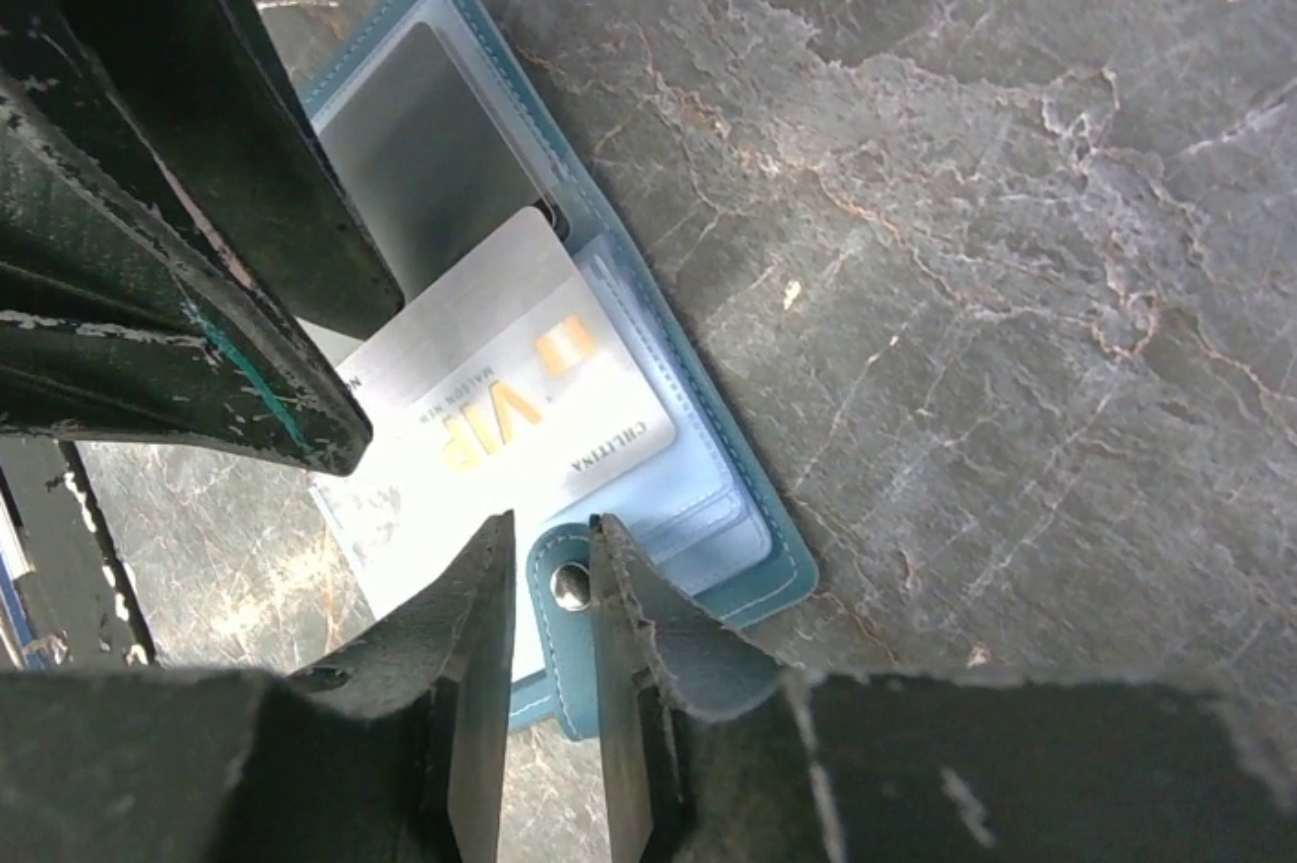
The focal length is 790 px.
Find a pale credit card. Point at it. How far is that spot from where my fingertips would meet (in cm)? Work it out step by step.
Where the fingertips would meet: at (551, 530), depth: about 15.0 cm
Pale credit card: at (496, 379), depth: about 16.7 cm
Ahead = object depth - fingertip depth = 16.7 - 15.0 = 1.7 cm
Right of the fingertips: about -1.2 cm
Down from the fingertips: about -3.0 cm
Total distance = sqrt(ahead^2 + right^2 + down^2) = sqrt(1.7^2 + (-1.2)^2 + (-3.0)^2) = 3.7 cm
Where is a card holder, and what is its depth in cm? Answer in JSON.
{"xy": [436, 183], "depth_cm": 18.6}
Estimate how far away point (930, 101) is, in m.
0.14
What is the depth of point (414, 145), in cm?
19.0
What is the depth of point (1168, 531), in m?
0.12
